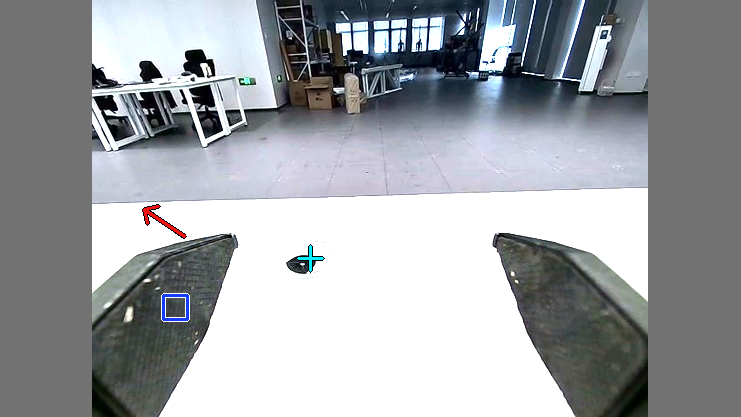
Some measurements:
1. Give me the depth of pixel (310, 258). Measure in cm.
27.8
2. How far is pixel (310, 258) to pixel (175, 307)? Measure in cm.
21.1
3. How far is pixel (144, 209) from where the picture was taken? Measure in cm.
39.0
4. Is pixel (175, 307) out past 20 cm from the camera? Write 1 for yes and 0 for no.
0
